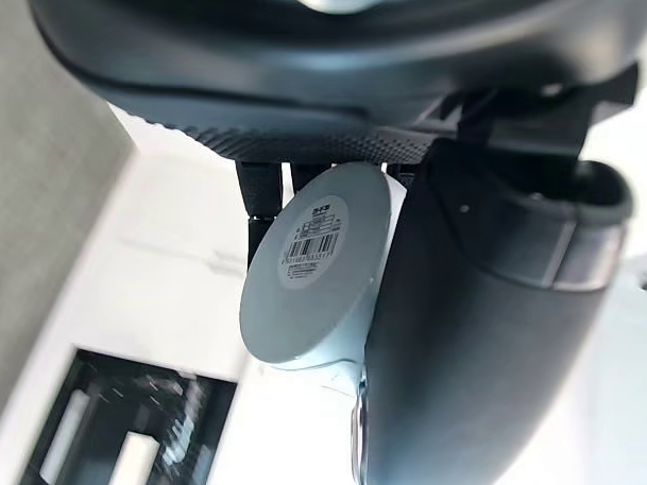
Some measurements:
Pixel column 399, row 379 and pixel column 142, row 332: which of them is farther from the lens? Reply in plain English.
Answer:
Pixel column 142, row 332 is the farther one.
In this image, is pixel column 168, row 420 over 530 mm away from the camera? Reply YES or NO.
Answer:
YES
Pixel column 273, row 458 is how far from the camera in mm? Reply in plain English.
Answer:
Maybe 1165 mm.
Okay, pixel column 18, row 271 versus pixel column 371, row 406: which one's closer to the camera? Reply in plain English.
Answer:
Pixel column 371, row 406 is closer.
Tell me if pixel column 333, row 316 is beyond 50 mm from the camera. Reply YES or NO.
Answer:
YES
